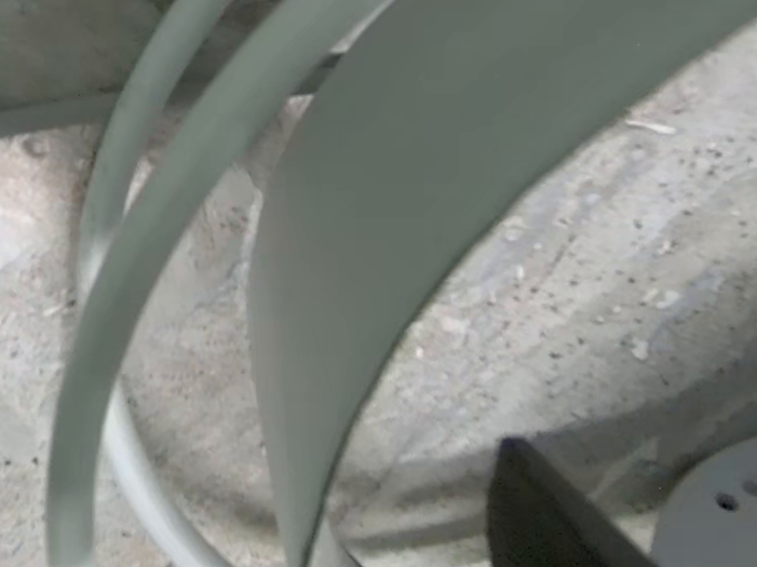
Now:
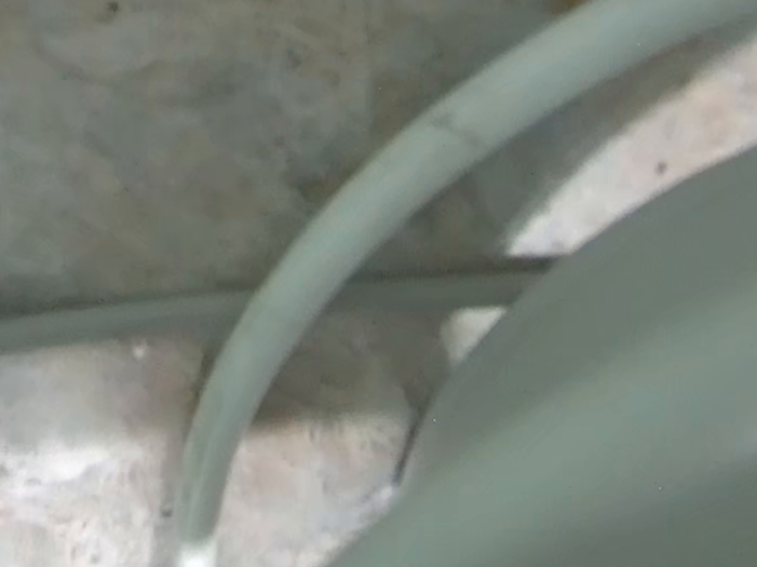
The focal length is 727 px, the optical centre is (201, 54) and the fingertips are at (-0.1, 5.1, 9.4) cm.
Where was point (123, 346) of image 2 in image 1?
[26, 148]
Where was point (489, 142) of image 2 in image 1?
out of view
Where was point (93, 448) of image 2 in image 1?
[7, 246]
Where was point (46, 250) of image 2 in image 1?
out of view
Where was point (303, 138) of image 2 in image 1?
out of view
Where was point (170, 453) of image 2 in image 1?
[70, 244]
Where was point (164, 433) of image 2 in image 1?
[64, 227]
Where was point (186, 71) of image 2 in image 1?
out of view
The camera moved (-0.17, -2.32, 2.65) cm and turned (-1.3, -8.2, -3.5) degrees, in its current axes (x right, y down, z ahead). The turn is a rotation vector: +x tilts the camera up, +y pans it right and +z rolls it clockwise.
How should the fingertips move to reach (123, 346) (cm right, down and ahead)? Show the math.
In image 1: (26, 148)
Lens distortion: small
Without the rotation = (26, 148) rotated by (1.3, 8.2, 3.5) degrees = (129, 122)
Disparity in y = 122 − 346 = -224 px
Pixels from centre = 122 − 54 = 68 px
Depth = (focal length × move down − pixels from centre × move ahead) / disparity = (727 × (-2.32) − 68 × 2.65) / (-224) = (-1686.64 − 180.2) / (-224) = -1866.84 / (-224) = 8.3 cm
Right of the camera ≈ -0.9 cm
Down from the camera ≈ 3.1 cm
Offset = (right, down, depth) − fingertips = (-0.9, 3.1, 8.3) − (-0.1, 5.1, 9.4) = (-0.8, -2.0, -1.1) cm
Between the fingers? no
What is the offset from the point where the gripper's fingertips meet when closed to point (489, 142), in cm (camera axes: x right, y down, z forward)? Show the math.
In image 1: out of view, so can't triangulate
Depth by eye ≈ 7.7 cm
Right of the camera = (x − centre x) × depth / focal length = (489 − 201) × 7.7 / 727 = 3.1 cm
Down from the camera = (y − centre y) × depth / focal length = (142 − 54) × 7.7 / 727 = 0.9 cm
Offset = (right, down, depth) − fingertips = (3.1, 0.9, 7.7) − (-0.1, 5.1, 9.4) = (3.2, -4.2, -1.7) cm
Between the fingers? no
